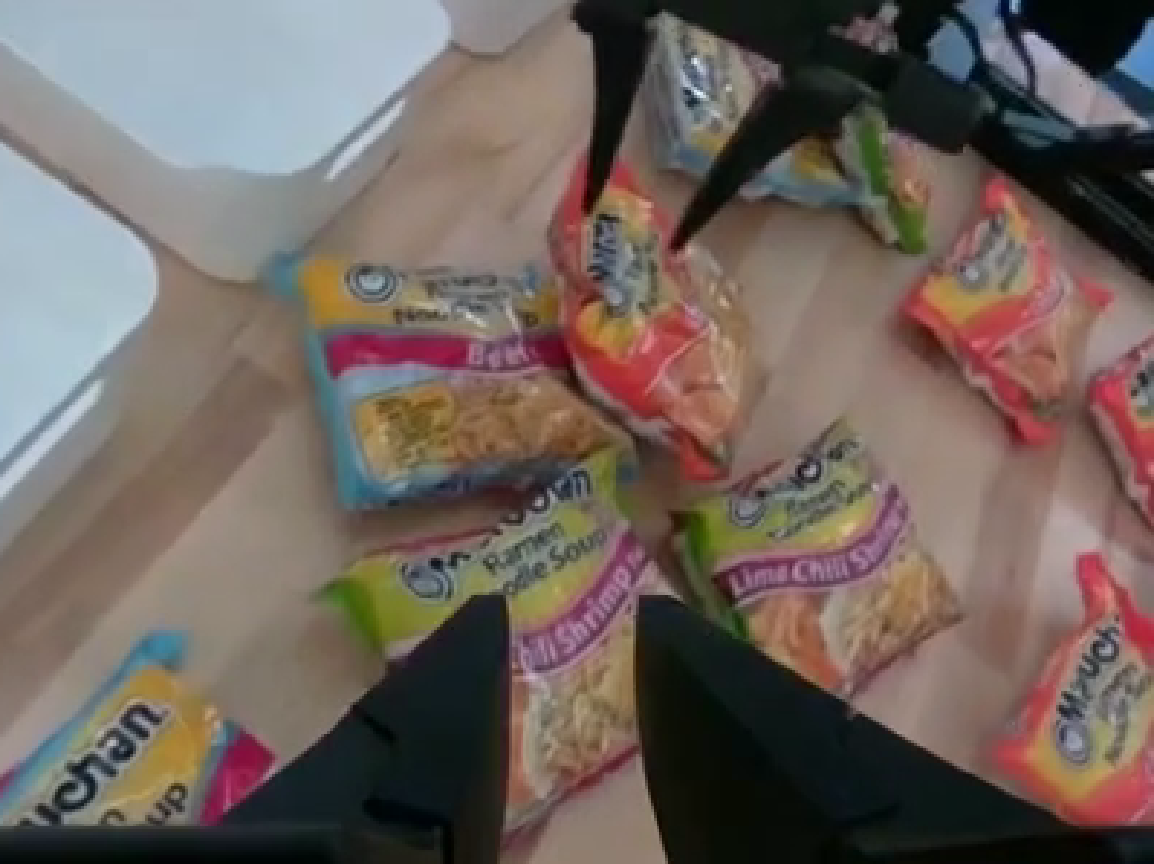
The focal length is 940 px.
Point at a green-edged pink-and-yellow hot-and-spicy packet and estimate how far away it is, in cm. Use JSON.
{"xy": [556, 559], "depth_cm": 34.2}
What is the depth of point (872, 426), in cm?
49.9
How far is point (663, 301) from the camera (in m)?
0.40
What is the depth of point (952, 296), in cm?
52.2
